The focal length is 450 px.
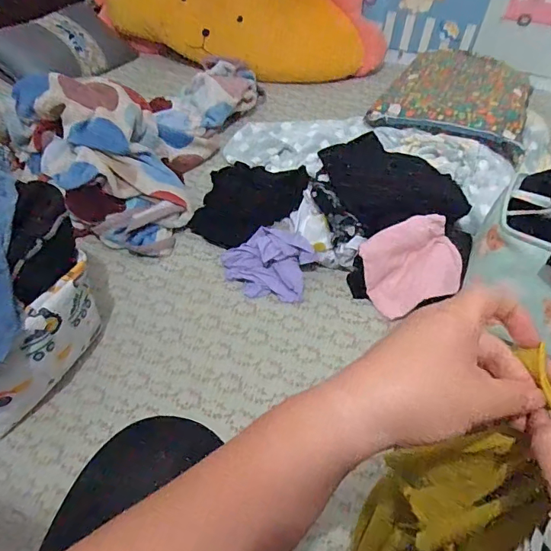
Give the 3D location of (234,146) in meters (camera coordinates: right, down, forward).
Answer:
(-0.118, -0.365, 1.281)

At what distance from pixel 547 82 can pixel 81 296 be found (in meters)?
1.675

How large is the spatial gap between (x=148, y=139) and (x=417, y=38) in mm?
1096

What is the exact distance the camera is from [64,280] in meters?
0.727

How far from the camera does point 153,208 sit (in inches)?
42.12

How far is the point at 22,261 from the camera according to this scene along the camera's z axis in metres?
0.691

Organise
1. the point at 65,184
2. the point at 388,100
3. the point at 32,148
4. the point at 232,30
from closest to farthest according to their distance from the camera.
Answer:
the point at 65,184 < the point at 32,148 < the point at 388,100 < the point at 232,30

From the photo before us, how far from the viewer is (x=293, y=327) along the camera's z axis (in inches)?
35.87

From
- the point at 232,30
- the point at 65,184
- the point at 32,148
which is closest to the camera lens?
the point at 65,184

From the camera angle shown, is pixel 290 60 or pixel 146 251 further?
pixel 290 60

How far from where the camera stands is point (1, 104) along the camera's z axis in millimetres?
1184

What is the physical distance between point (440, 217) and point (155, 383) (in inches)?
26.17

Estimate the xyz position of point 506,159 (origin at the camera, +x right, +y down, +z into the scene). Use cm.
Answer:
(58.8, -29.6, 117.7)

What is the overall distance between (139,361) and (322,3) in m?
1.415

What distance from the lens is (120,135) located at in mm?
1047

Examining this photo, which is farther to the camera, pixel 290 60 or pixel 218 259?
pixel 290 60

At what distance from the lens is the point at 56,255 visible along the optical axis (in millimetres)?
750

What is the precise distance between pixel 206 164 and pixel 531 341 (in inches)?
42.68

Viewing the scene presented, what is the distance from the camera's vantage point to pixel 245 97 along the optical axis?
1365 mm

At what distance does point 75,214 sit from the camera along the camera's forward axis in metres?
1.006

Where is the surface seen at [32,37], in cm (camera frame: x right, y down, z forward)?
(-76.8, -75.0, 140.1)

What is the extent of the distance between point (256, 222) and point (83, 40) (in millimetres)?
949

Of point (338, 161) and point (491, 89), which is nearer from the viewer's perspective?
point (338, 161)
